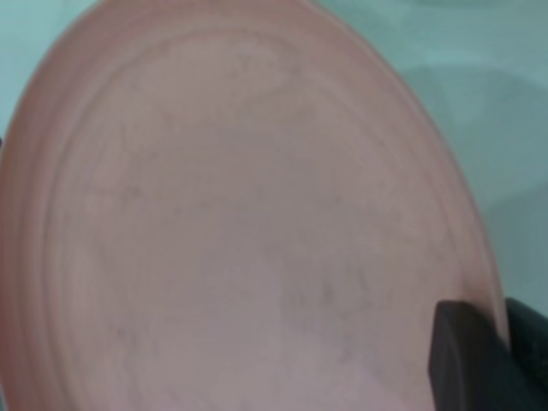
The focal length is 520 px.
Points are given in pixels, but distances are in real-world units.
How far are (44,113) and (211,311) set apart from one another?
0.098 meters

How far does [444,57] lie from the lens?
24.9cm

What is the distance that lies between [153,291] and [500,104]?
16.7 cm

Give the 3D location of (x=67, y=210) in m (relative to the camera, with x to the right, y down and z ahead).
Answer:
(-0.078, 0.000, 0.203)

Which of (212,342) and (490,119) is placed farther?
(490,119)

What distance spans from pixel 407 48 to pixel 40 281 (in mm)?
201

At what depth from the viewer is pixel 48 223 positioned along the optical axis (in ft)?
0.678

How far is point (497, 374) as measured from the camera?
0.304 ft

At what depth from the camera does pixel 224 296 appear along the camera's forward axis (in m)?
0.171

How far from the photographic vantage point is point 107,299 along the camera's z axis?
196mm

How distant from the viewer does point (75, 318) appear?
0.204m

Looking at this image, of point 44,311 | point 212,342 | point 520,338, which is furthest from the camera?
point 44,311

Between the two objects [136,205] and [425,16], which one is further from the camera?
[425,16]

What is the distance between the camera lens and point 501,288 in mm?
228

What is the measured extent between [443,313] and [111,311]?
0.127 metres

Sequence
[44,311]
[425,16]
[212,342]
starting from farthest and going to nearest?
[425,16] > [44,311] > [212,342]

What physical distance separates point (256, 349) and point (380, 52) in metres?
0.177

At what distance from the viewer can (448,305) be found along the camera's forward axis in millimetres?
121

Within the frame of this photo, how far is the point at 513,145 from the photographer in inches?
8.90

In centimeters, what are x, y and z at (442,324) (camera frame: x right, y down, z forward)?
(3.7, 2.5, 11.2)

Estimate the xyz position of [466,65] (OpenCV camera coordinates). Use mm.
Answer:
(90, -66, 241)

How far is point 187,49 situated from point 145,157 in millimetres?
41

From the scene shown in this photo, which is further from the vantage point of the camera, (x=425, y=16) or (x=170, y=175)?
(x=425, y=16)
